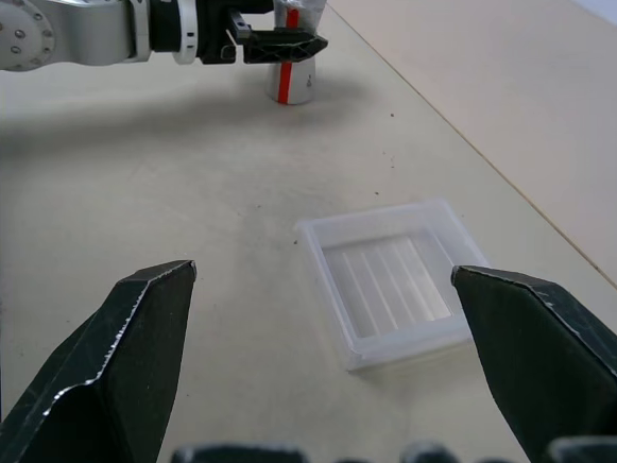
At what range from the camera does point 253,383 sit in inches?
9.09

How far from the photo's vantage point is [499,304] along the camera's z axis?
8.7 centimetres

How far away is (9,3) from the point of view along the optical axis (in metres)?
0.264

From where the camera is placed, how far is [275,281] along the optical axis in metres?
0.275

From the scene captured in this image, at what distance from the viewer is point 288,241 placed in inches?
11.73

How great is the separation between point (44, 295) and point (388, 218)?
0.238 m

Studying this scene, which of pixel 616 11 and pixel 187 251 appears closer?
pixel 187 251

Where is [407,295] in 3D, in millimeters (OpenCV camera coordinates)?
(65, 42, 281)

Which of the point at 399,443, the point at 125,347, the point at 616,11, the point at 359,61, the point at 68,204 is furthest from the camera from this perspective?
the point at 616,11

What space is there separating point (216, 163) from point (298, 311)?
14.7 cm

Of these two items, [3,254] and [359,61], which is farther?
[359,61]

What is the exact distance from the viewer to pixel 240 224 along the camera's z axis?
30.2 centimetres

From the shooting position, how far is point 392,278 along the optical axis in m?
0.288

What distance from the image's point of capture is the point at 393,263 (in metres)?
0.297

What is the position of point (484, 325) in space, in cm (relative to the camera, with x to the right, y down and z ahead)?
(3.8, 2.0, 9.3)

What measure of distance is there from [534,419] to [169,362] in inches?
2.74

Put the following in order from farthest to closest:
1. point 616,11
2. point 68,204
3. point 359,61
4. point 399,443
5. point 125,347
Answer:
1. point 616,11
2. point 359,61
3. point 68,204
4. point 399,443
5. point 125,347

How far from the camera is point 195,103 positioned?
383 mm

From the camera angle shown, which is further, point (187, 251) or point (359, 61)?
point (359, 61)

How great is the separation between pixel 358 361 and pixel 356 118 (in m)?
0.240

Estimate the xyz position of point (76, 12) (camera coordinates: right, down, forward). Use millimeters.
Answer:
(-159, -150, 282)

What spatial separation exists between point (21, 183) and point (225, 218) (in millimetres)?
150

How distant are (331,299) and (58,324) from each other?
16.2 cm
